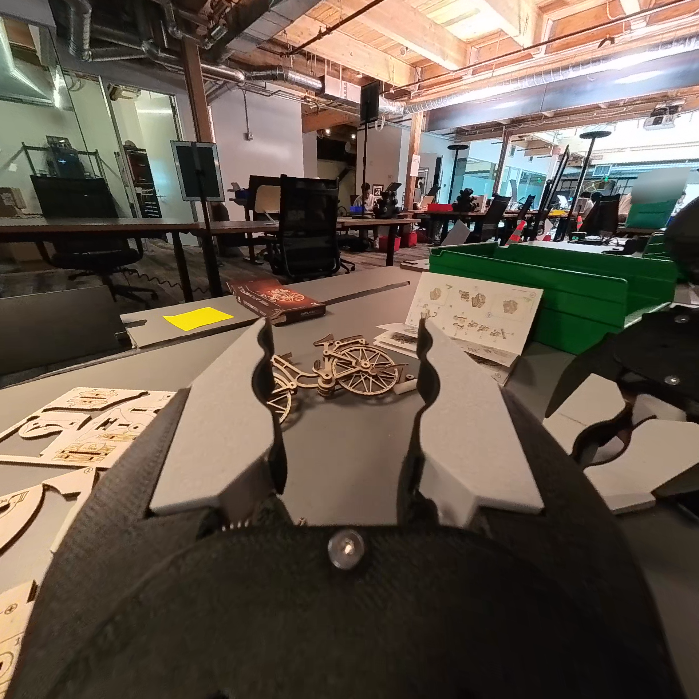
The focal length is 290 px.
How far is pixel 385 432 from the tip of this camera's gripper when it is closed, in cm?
12.8

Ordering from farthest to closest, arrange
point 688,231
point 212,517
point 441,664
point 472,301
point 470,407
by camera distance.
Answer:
1. point 472,301
2. point 688,231
3. point 470,407
4. point 212,517
5. point 441,664

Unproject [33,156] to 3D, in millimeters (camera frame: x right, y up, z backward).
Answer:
(-4225, 2576, -3919)

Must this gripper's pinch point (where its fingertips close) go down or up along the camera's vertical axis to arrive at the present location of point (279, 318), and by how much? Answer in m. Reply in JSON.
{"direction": "up", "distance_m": 0.031}

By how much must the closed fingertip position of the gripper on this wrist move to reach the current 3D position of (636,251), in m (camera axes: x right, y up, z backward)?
(0.791, 0.256, -0.656)

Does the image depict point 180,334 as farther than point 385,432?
Yes

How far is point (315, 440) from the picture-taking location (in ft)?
0.769

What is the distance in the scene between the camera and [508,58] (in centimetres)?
489.4

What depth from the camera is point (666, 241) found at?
0.131 metres

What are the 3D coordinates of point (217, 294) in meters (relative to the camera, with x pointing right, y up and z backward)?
(-1.049, 0.438, -2.330)

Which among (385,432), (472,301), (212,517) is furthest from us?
(472,301)

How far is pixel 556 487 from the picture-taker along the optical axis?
0.064 meters

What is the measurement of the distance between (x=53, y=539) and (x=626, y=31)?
687.0 cm

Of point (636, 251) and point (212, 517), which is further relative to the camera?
point (636, 251)

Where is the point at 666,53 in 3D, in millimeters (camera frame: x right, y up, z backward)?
(3965, 3705, -3674)

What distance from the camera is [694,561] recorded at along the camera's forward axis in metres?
0.159

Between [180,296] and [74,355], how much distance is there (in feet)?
9.274

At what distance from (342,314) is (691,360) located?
1.314 ft

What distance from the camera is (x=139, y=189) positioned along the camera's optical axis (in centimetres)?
488.3

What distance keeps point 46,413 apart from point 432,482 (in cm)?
33.4

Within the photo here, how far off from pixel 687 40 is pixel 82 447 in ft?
21.479

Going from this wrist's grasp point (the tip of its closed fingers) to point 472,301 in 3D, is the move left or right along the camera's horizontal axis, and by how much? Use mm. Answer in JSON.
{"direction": "right", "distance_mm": 171}

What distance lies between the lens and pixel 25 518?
0.169m

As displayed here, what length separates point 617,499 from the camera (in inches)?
5.80

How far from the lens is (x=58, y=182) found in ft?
7.267

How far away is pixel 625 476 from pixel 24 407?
44.6 centimetres

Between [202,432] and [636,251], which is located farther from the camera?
[636,251]
